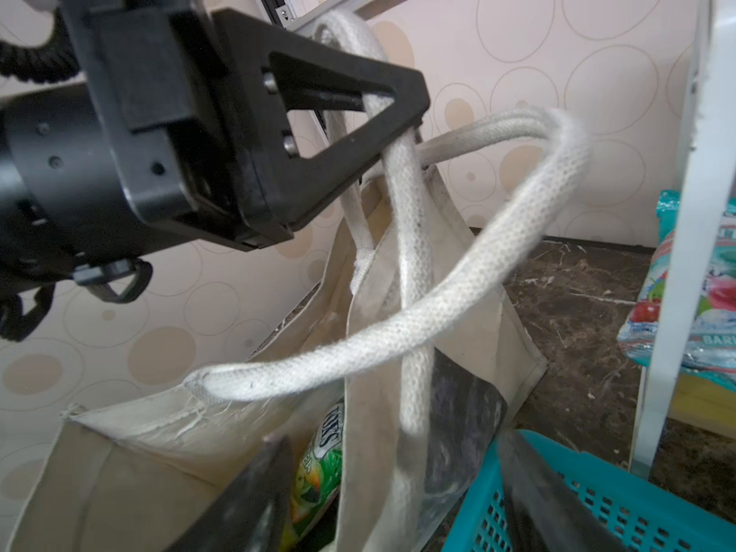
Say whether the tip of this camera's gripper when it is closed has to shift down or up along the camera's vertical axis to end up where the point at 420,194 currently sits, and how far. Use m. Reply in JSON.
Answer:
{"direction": "up", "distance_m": 0.081}

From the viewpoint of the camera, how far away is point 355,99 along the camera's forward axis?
0.132 m

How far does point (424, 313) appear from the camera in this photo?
9.7 centimetres

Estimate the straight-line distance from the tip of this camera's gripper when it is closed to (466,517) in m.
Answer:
0.195

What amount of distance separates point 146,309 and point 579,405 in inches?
26.90

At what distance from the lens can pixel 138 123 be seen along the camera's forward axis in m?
0.081

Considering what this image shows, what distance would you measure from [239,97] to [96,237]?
0.067 meters

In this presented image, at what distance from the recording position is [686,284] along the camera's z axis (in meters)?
0.118

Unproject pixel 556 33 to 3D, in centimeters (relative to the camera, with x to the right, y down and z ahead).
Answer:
(24.3, -29.1, 37.2)

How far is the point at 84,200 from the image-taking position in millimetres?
104

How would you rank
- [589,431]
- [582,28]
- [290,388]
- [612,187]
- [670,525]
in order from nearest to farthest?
[290,388]
[670,525]
[589,431]
[582,28]
[612,187]

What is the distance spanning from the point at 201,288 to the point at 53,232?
0.574m

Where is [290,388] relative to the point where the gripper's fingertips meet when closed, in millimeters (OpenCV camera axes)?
(-33, -15, 10)

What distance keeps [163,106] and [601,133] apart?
525 mm

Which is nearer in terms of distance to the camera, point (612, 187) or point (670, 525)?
point (670, 525)

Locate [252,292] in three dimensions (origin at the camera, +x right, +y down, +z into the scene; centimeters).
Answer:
(-25.0, 3.4, 71.0)

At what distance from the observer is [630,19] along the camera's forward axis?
0.319 m

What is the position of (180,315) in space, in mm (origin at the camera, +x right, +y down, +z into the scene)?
(-351, 71, 622)

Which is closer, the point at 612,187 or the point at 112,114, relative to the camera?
the point at 112,114

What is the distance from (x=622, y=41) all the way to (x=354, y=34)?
15.79 inches

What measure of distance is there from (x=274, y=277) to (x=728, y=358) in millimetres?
717

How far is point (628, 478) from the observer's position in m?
0.201

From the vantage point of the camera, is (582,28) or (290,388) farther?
(582,28)

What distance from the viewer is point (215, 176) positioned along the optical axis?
0.336ft

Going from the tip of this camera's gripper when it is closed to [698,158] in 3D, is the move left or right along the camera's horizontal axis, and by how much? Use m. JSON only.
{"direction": "right", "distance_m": 0.099}

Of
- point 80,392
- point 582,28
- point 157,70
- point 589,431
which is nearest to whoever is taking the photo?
point 157,70

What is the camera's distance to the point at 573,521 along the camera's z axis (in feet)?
0.188
